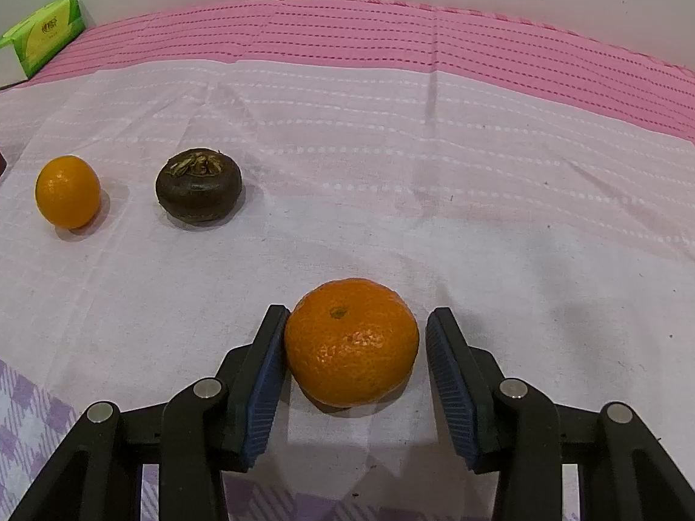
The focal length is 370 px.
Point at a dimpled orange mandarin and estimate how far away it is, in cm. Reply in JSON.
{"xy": [351, 342], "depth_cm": 9.3}
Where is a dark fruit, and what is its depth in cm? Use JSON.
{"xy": [199, 185], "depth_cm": 14.3}
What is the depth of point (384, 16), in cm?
29.7
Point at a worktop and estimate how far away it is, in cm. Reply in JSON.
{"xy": [481, 187], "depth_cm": 16.5}
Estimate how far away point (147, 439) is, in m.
0.06
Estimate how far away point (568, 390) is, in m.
0.11
